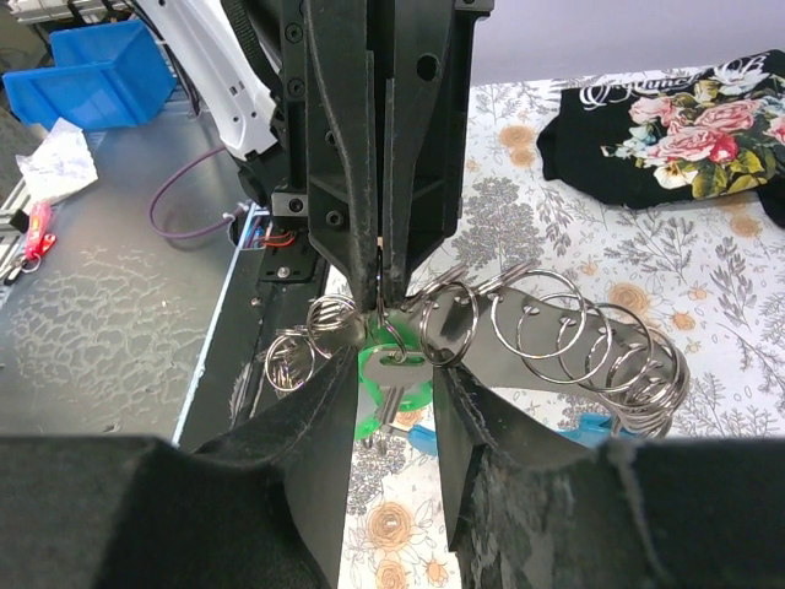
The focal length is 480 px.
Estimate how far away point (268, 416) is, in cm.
9.1
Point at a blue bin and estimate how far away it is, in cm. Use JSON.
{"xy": [111, 79], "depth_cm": 74.4}
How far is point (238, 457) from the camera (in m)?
0.07
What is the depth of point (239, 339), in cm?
55.7
